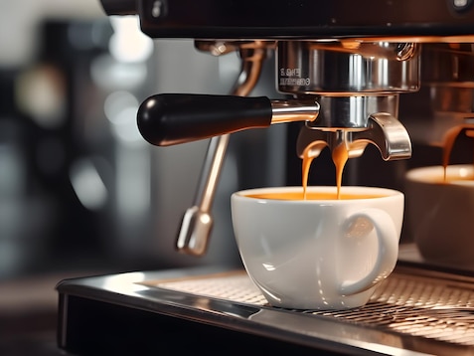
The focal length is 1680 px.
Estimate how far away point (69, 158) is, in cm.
125.4
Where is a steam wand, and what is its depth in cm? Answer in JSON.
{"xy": [214, 166], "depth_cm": 98.9}
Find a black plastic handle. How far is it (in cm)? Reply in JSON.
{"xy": [199, 116], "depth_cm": 84.0}
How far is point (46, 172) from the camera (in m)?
1.25
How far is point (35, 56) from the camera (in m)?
1.26
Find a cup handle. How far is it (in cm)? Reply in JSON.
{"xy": [384, 247], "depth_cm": 90.0}
